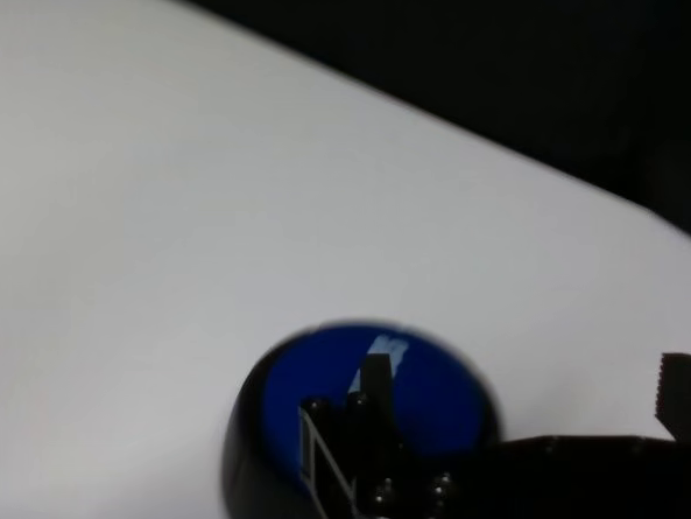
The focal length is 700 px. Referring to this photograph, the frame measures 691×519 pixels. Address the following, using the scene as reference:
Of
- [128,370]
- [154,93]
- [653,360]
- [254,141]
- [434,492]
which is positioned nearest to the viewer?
[434,492]

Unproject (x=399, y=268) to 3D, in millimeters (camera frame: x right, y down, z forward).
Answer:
(24, 4, 315)

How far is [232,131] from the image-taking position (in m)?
0.414

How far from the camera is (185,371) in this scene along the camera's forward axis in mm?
254

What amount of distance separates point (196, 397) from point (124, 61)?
318 mm

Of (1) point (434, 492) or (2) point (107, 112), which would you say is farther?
(2) point (107, 112)

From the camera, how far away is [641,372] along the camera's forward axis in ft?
0.892

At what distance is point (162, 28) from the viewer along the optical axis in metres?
0.544

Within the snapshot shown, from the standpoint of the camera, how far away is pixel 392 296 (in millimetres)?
298

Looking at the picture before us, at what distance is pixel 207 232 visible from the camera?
1.073 ft

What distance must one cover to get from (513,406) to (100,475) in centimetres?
14.0

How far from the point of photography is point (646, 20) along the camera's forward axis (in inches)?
13.75

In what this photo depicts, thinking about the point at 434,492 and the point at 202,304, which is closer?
the point at 434,492

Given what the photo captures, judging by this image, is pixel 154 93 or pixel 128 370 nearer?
pixel 128 370

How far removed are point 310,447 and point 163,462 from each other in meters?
0.088

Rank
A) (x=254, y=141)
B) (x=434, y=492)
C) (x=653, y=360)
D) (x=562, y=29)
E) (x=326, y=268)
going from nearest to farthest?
1. (x=434, y=492)
2. (x=653, y=360)
3. (x=326, y=268)
4. (x=562, y=29)
5. (x=254, y=141)

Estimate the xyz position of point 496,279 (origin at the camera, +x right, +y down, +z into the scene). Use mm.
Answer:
(68, 9, 314)

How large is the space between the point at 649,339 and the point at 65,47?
42.1 centimetres

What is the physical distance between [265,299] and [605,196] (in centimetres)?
20.5

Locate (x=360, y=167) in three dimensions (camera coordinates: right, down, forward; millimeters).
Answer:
(8, -51, 391)

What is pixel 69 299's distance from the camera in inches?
11.14

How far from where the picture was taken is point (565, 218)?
1.189 ft

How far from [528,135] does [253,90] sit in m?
0.179
